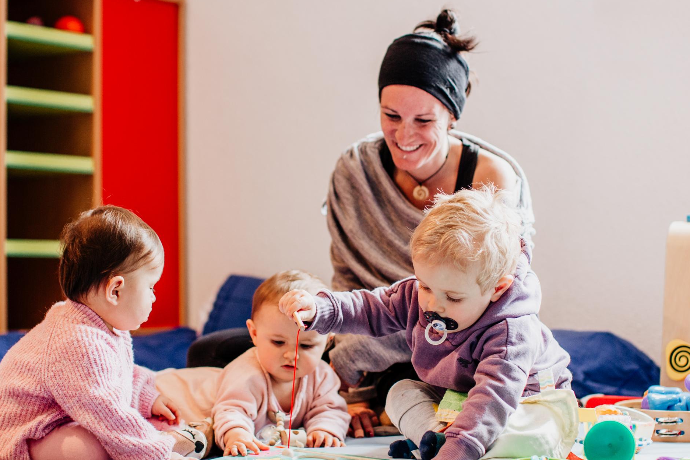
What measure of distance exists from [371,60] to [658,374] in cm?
134

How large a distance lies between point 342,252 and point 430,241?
0.71 metres

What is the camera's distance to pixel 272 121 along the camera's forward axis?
3155 mm

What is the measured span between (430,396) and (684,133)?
118 cm

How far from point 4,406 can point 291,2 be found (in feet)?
6.93

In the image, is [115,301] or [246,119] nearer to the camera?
[115,301]

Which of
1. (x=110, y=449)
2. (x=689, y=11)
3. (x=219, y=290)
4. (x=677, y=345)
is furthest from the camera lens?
(x=219, y=290)

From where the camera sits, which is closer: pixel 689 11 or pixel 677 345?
pixel 677 345

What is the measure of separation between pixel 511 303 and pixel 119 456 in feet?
2.01

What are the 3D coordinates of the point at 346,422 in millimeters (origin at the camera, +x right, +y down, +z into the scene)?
(3, 361, 1637)

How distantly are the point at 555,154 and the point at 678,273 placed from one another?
685 millimetres

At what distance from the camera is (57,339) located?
1.27 meters

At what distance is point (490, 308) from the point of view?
131 centimetres

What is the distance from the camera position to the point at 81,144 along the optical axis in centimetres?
331

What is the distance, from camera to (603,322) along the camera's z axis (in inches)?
92.5

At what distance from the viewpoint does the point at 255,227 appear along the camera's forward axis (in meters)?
3.21

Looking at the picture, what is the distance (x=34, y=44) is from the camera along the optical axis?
3.21 metres

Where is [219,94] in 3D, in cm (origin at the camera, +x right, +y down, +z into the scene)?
(-48, -52, 337)

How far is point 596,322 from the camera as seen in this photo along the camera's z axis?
93.1 inches

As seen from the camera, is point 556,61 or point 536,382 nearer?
point 536,382

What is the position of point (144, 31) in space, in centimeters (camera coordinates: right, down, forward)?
(-77, -76, 342)

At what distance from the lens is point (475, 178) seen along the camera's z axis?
1.81m

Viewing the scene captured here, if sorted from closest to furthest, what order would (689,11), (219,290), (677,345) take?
(677,345) < (689,11) < (219,290)
